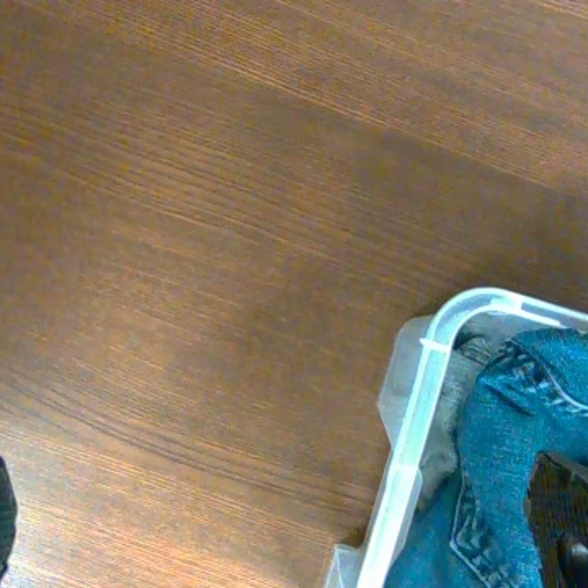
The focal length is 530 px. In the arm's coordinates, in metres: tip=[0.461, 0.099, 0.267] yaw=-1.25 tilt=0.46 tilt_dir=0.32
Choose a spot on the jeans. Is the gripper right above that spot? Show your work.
Jeans: at (572, 397)
Where the gripper would land: (270, 345)
Gap right in the picture ~ 0.137 m
Gap up in the picture ~ -0.010 m
Picture right, in the arm's axes = (cos(yaw), sin(yaw)) = (cos(-1.25), sin(-1.25)) = (0.315, -0.949)
Picture up, in the arm's axes = (-sin(yaw), cos(yaw)) = (0.949, 0.315)
Move = gap right * picture right + gap up * picture up = 0.137 * (0.315, -0.949) + (-0.010) * (0.949, 0.315) = (0.034, -0.133) m
New position = tip + move = (0.461, 0.099) + (0.034, -0.133) = (0.495, -0.034) m
Distance to move = sqrt(0.034**2 + (-0.133)**2) = 0.137 m
Lined up (within 0.02 m)? 0.137 >= 0.02, so no
